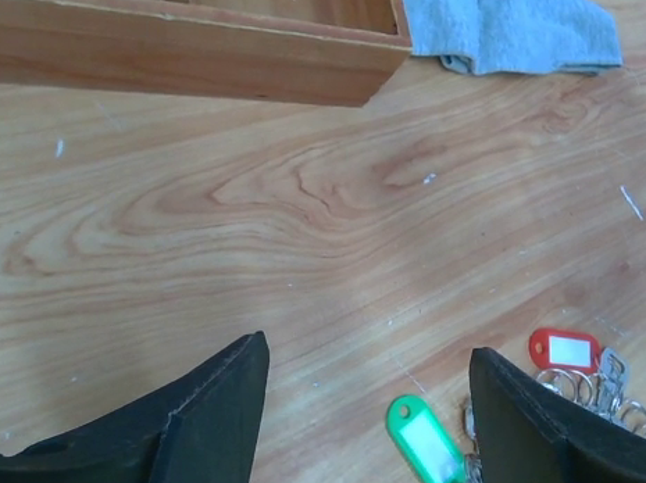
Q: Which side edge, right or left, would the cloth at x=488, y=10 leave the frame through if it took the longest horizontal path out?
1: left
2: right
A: 1
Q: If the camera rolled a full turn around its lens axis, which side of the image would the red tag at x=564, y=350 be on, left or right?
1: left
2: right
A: 2
